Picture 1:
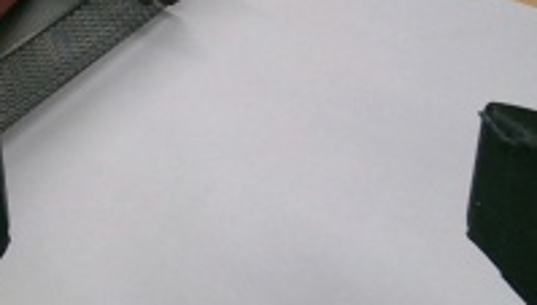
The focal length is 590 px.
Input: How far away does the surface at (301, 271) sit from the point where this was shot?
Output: 28.6 cm
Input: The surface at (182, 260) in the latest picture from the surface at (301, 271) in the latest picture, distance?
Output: 5.7 cm
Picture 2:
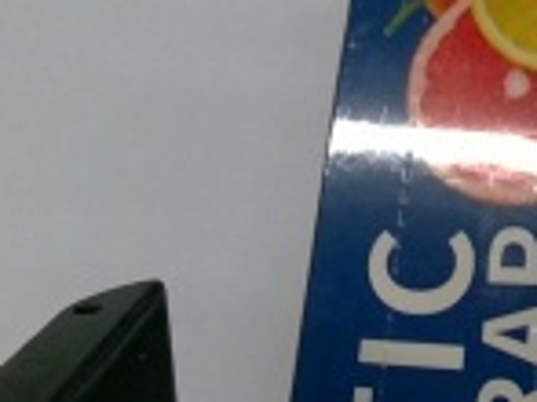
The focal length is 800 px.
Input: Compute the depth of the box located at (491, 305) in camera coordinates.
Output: 9.8 cm
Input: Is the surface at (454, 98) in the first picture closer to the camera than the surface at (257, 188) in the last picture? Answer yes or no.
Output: no
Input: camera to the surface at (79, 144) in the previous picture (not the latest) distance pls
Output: 33.5 cm
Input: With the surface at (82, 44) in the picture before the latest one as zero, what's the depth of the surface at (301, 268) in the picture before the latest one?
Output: -6.3 cm
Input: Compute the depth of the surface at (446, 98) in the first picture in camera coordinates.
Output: 36.1 cm
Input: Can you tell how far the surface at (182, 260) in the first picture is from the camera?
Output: 28.8 cm
